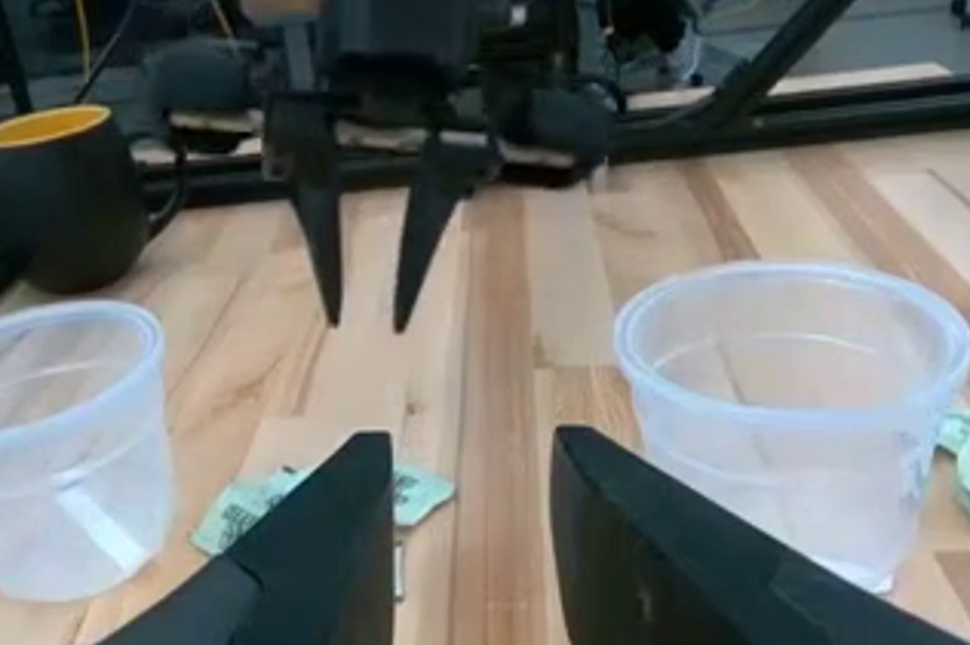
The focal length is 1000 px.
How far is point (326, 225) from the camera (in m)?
0.40
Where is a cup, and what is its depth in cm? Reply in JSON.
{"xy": [796, 363], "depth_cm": 32.7}
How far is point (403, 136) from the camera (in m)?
0.41
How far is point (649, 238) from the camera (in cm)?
61.2
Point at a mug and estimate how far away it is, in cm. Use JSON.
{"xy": [65, 216], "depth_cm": 62.2}
